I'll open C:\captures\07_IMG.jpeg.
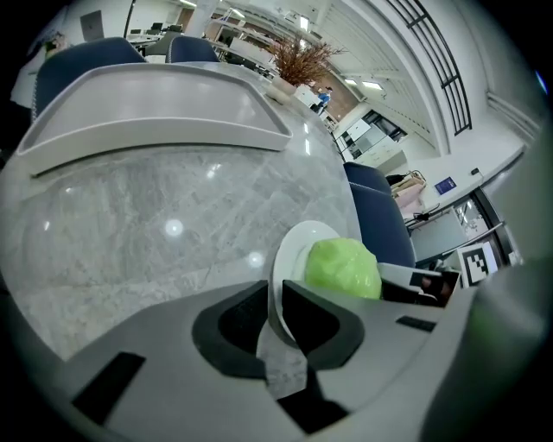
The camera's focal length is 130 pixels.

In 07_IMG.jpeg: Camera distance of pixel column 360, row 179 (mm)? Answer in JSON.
{"estimate_mm": 582}
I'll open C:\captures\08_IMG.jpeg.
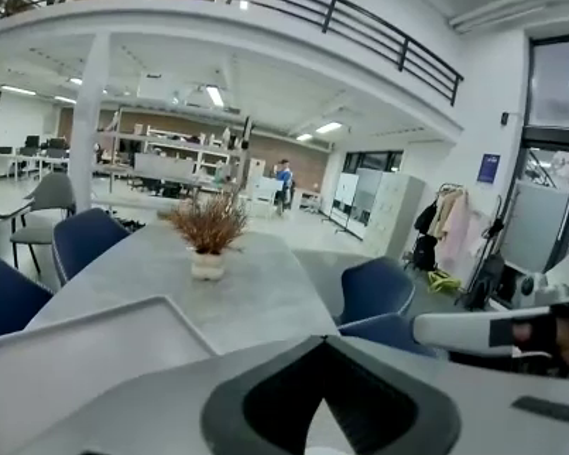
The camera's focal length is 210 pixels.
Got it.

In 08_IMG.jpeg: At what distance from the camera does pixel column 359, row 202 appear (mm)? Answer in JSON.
{"estimate_mm": 5268}
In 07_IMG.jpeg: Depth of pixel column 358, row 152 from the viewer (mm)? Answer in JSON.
{"estimate_mm": 3917}
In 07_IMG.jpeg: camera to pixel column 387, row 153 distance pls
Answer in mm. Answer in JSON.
{"estimate_mm": 2458}
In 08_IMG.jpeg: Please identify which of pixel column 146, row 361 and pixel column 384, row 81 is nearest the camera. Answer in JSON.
{"estimate": "pixel column 146, row 361"}
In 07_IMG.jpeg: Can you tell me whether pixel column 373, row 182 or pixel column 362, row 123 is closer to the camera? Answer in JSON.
{"estimate": "pixel column 373, row 182"}
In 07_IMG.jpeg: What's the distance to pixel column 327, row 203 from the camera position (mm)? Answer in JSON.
{"estimate_mm": 232}
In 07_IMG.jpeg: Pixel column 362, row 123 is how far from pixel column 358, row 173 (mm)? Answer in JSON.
{"estimate_mm": 5191}
